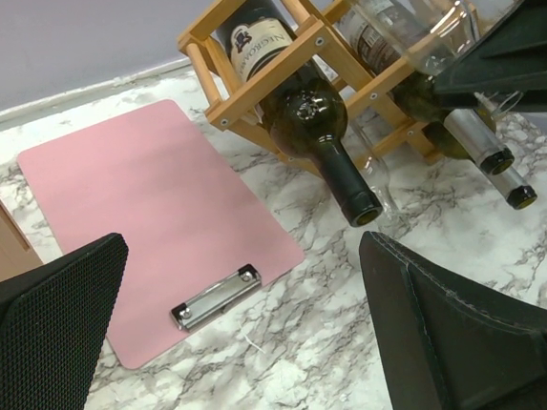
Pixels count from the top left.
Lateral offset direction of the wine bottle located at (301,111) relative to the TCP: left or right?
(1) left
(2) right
2
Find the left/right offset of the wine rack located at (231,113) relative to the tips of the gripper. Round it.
0.02 m left
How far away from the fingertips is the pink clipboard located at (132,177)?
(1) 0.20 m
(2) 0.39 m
2
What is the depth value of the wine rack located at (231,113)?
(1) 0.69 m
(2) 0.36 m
2
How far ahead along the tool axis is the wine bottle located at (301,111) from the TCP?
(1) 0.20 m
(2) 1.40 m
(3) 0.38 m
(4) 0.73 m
1
